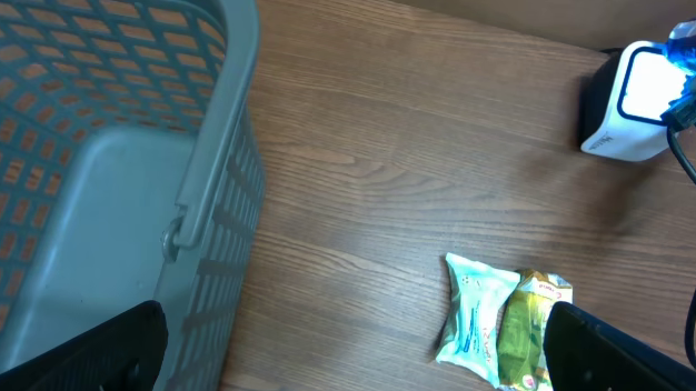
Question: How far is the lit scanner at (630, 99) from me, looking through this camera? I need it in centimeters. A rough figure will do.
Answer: about 42 centimeters

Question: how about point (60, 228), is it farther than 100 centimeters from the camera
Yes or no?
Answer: no

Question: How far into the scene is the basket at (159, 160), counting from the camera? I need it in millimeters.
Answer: about 462 millimeters

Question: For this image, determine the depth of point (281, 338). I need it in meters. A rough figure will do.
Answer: about 0.42 meters

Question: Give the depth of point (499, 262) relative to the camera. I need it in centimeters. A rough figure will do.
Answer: about 45 centimeters

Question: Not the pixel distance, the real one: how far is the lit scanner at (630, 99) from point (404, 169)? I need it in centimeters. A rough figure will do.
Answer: about 28 centimeters

